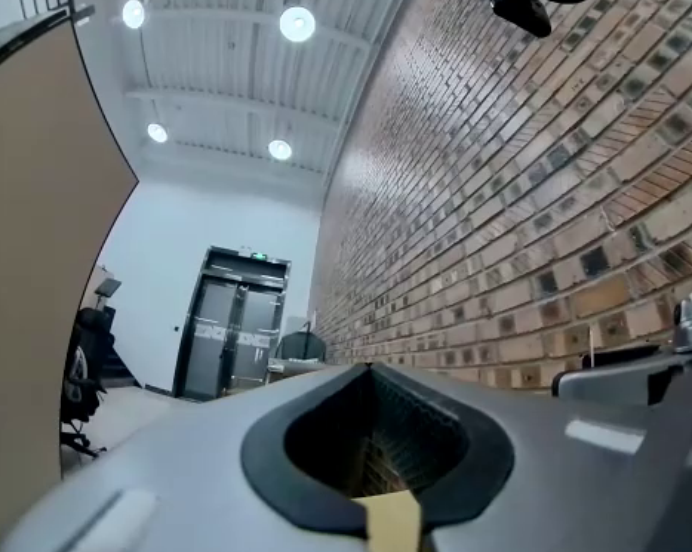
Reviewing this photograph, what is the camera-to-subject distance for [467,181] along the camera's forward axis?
2.000 feet

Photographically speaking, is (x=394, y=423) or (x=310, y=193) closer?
(x=394, y=423)

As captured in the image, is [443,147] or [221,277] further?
[221,277]

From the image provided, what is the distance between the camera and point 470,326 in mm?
535

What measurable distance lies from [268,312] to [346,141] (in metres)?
3.724

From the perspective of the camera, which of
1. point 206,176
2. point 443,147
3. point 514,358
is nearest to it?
point 514,358

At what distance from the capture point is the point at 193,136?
4390mm

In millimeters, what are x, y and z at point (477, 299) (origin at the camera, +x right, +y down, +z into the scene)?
(343, 67, 527)

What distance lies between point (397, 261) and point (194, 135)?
6.183m

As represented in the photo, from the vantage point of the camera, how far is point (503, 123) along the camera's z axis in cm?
46.1

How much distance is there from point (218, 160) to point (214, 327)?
4.079 m

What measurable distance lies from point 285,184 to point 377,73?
11.767 feet

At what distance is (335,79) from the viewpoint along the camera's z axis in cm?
336.9

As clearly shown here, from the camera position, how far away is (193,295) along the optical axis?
154.45 inches

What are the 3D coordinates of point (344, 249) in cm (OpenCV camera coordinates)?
(-1.6, -26.2, 217.2)

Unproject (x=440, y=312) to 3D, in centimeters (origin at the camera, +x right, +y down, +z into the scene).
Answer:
(29.7, 12.1, 66.5)

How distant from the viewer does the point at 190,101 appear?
11.002 ft

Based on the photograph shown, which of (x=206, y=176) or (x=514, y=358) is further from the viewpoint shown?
(x=206, y=176)

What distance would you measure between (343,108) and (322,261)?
3.294 metres

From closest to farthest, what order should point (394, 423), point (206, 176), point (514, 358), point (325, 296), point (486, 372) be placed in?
point (394, 423) → point (514, 358) → point (486, 372) → point (325, 296) → point (206, 176)

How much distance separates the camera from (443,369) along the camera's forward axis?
1.977 ft

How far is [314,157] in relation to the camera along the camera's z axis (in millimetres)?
5179

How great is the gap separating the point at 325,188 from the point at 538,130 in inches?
221.43
